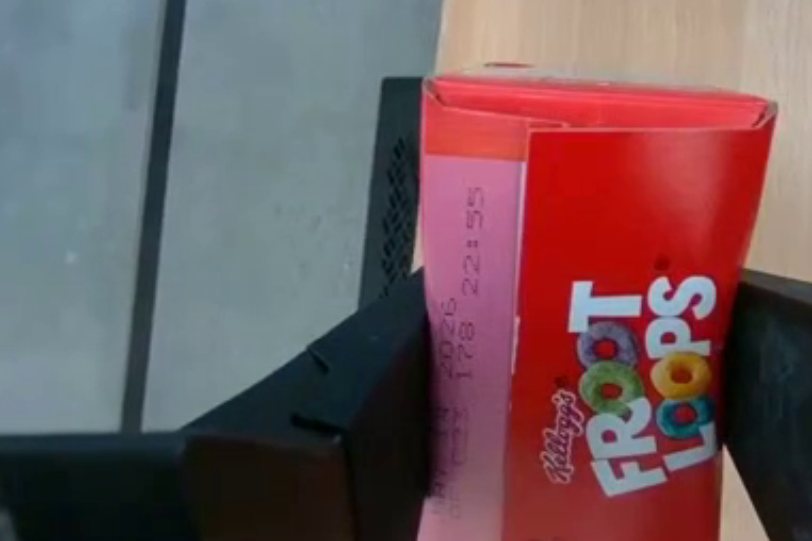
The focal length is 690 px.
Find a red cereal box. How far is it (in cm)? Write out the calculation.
Position in the image: (591, 184)
Opposite edges: (431, 314), (728, 317)
Apparent size = √((728 − 431)² + (317 − 314)²) = 297 px
True size ≈ 3.5 cm
Depth = focal length × true size / apparent size = 690 × 3.5 / 297 = 8.1 cm
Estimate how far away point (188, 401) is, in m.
1.58
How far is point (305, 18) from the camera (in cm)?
154.2
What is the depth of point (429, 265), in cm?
8.2
